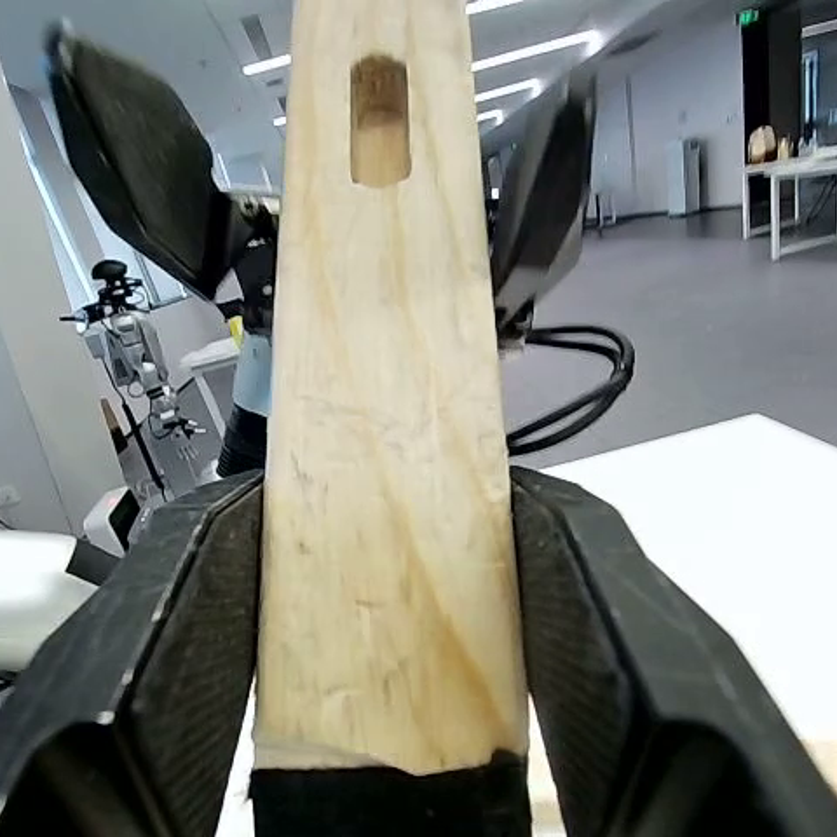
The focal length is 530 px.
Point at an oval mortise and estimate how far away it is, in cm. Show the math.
Position in the image: (379, 119)
Opposite edges: (351, 120), (407, 120)
Apparent size = 407 - 351 = 56 px
Actual size ≈ 1.2 cm
Distance = focal length × actual size / apparent size = 530 × 1.2 / 56 = 11.4 cm
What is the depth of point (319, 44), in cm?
11.4
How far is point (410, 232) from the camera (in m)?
0.100
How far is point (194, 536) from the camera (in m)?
0.072
